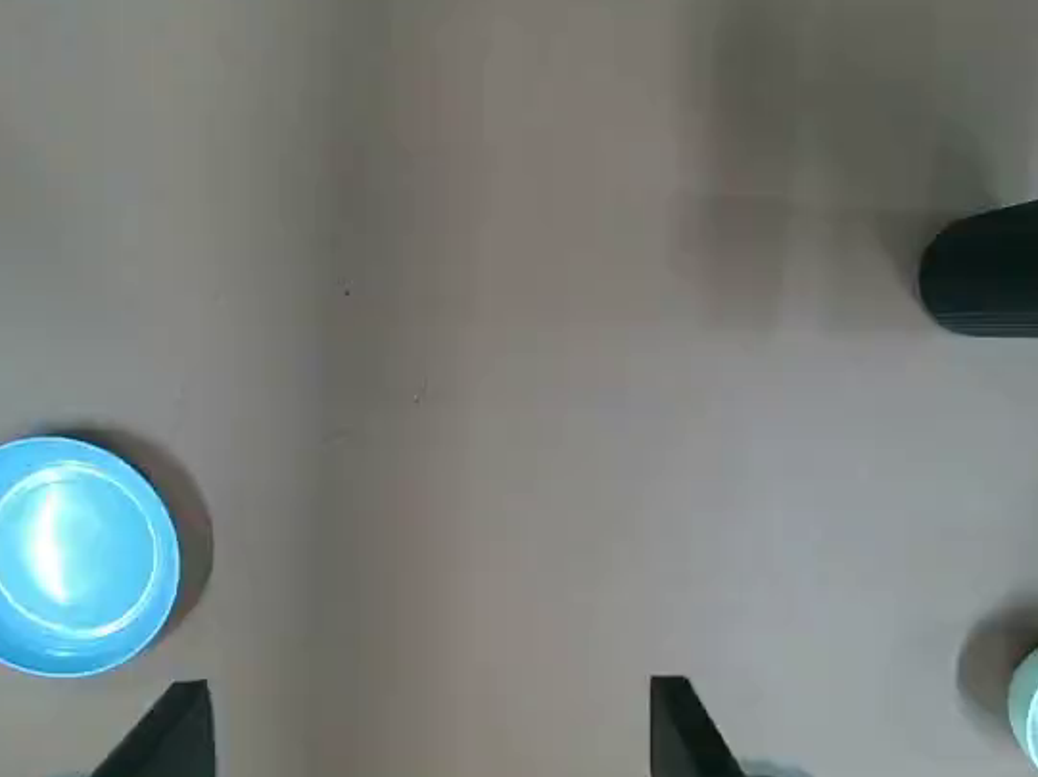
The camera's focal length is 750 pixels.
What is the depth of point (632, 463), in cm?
61.1
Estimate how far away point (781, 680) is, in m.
0.635
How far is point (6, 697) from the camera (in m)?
0.630
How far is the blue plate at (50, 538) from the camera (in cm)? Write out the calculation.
True span ≈ 19.9 cm
Opposite edges: (54, 438), (54, 676)
Span in the image = 676 - 438 = 238 px
Distance = focal length * true span / span in the image = 750 * 19.9 / 238 = 62.7 cm
